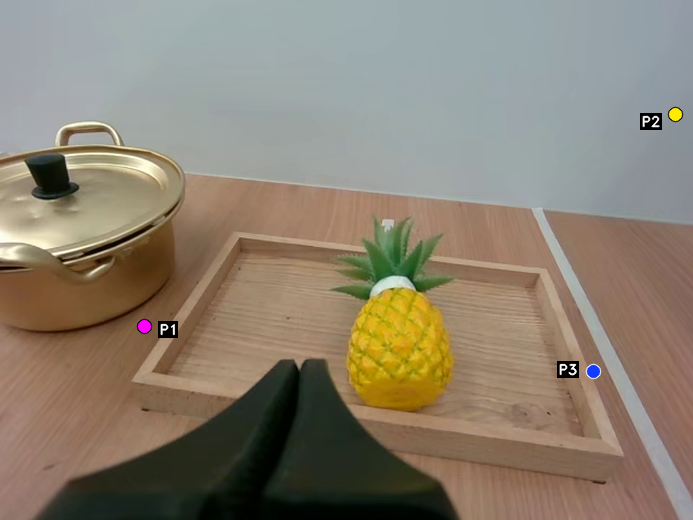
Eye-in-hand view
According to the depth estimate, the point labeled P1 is 29.5 cm from the camera.
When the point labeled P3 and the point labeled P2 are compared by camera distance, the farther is the point labeled P2.
